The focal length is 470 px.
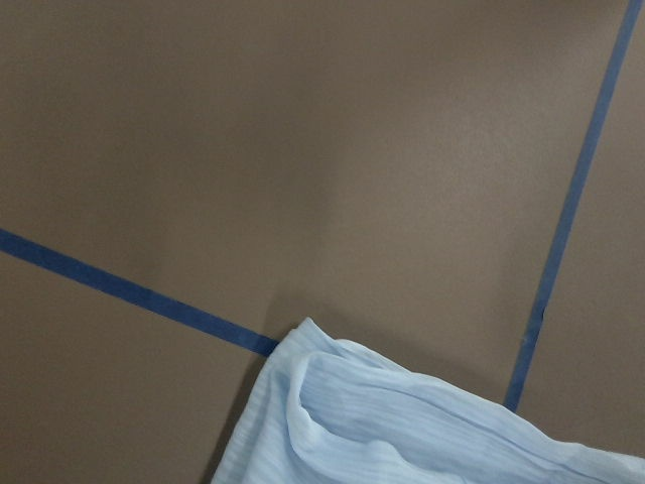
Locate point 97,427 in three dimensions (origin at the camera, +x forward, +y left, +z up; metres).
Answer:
(0.230, 0.111, -0.090)

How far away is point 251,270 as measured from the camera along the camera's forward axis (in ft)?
0.824

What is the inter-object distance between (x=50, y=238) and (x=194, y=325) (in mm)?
82

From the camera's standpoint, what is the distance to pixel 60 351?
230mm

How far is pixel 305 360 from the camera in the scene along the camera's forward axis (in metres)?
0.244

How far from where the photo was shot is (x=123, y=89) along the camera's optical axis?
245 millimetres

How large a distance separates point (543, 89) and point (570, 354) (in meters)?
0.169

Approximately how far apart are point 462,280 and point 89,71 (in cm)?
23.5

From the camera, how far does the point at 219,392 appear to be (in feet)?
0.798

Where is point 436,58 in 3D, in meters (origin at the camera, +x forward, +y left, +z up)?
(0.288, -0.070, 0.114)

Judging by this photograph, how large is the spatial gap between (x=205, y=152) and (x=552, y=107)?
0.221m

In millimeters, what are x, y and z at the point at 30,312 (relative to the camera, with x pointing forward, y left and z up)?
(228, 142, -33)

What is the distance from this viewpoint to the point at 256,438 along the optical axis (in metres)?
0.241

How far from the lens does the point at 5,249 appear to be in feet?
0.748

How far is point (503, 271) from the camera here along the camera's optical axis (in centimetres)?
28.4

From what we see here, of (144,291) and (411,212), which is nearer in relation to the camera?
(144,291)

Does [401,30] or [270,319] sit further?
[401,30]

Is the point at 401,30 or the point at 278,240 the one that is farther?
the point at 401,30

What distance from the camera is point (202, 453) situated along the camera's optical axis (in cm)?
24.0

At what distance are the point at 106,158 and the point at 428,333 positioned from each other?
19.9cm

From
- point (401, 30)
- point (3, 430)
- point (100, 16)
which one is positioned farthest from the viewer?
point (401, 30)

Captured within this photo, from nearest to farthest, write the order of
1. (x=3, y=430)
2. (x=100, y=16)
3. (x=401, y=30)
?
(x=3, y=430) < (x=100, y=16) < (x=401, y=30)

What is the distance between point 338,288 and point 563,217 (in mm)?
156
